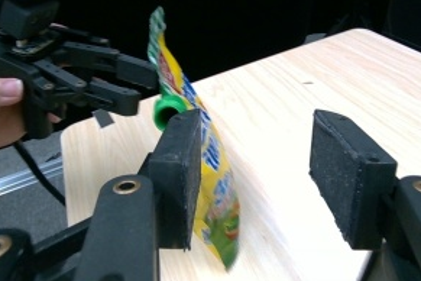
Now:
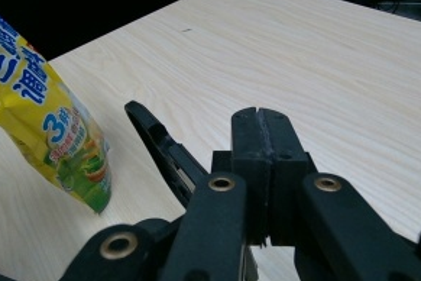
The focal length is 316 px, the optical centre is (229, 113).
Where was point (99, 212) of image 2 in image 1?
[227, 268]
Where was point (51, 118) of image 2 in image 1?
[219, 183]
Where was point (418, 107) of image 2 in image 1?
out of view
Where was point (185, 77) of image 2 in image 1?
[309, 136]
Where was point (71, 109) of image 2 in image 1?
[229, 172]
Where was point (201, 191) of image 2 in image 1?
on the gripper
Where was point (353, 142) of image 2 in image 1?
out of view
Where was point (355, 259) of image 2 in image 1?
on the gripper
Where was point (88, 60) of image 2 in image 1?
[212, 96]
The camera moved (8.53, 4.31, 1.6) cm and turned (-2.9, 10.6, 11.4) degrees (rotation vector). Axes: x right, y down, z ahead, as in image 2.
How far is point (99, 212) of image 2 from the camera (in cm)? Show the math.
Match in image 1: (227, 268)
Lens distortion: small
With the camera's turn undone = (227, 268) rotated by (2.9, -10.6, -11.4) degrees = (198, 253)
Disparity in x = 198 - 99 = 99 px
Pixels from centre = 198 - 229 = -31 px
Depth = (focal length × move right - pixels from centre × move ahead) / disparity = (316 × 8.53 - (-31) × 1.6) / 99 = (2695.48 - (-49.6)) / 99 = 2745.08 / 99 = 27.7 cm
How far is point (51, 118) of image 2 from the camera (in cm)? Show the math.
Match in image 1: (219, 183)
Lens distortion: small
With the camera's turn undone = (219, 183) rotated by (2.9, -10.6, -11.4) degrees = (173, 174)
Disparity in x = 173 - 51 = 122 px
Pixels from centre = 173 - 229 = -56 px
Depth = (focal length × move right - pixels from centre × move ahead) / disparity = (316 × 8.53 - (-56) × 1.6) / 122 = (2695.48 - (-89.6)) / 122 = 2785.08 / 122 = 22.8 cm
